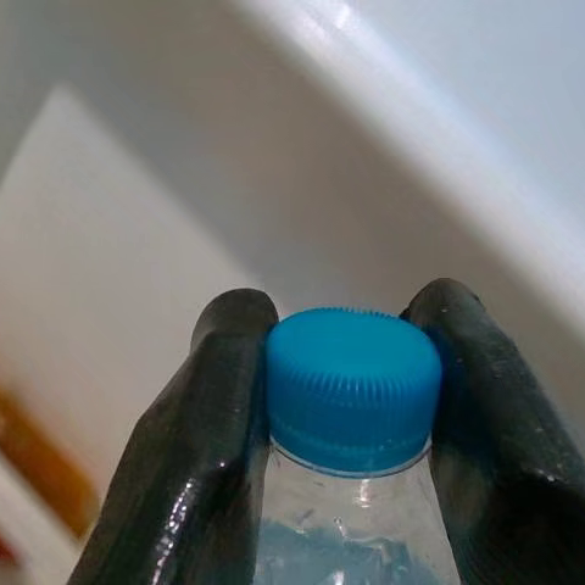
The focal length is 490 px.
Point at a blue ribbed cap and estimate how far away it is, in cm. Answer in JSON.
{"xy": [354, 374], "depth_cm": 6.9}
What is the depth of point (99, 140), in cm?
24.7
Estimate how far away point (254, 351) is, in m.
0.071
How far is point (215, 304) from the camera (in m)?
0.089
